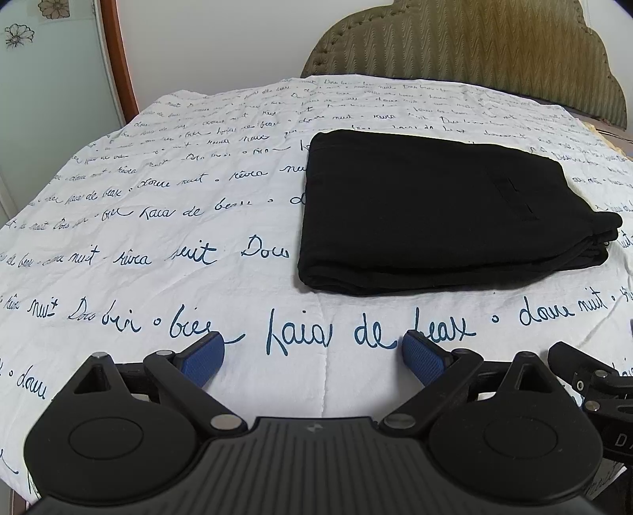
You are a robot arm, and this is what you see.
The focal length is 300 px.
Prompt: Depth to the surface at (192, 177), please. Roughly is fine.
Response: Roughly 32 cm from the viewpoint.

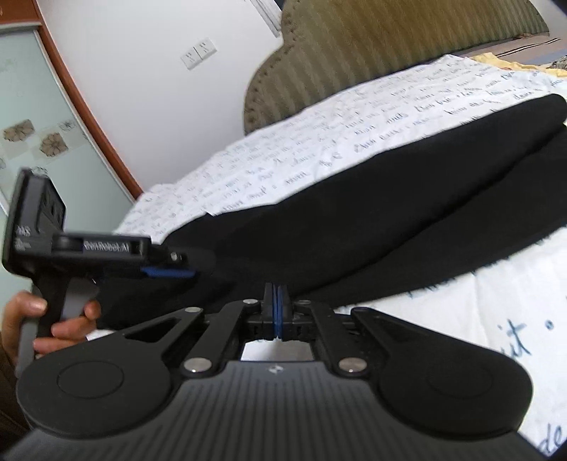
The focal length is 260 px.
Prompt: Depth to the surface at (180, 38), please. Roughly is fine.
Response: Roughly 102 cm from the viewpoint.

